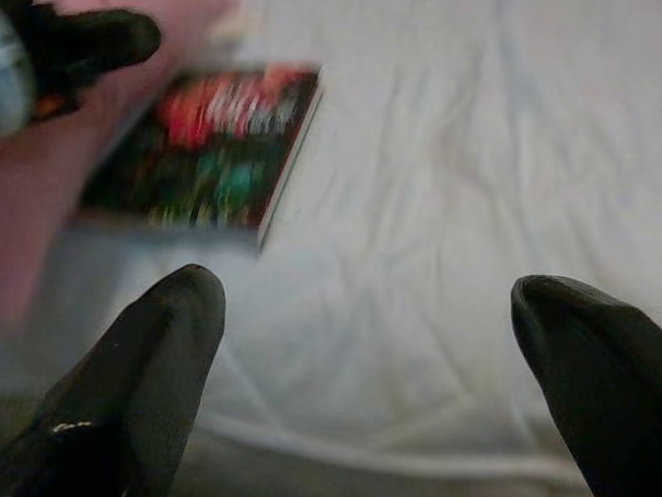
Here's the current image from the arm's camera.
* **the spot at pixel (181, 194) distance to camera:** 12.7 in
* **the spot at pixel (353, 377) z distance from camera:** 11.0 in
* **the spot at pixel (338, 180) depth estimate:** 13.4 in
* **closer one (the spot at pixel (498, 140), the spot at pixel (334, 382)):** The spot at pixel (334, 382)
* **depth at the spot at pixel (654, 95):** 15.5 in
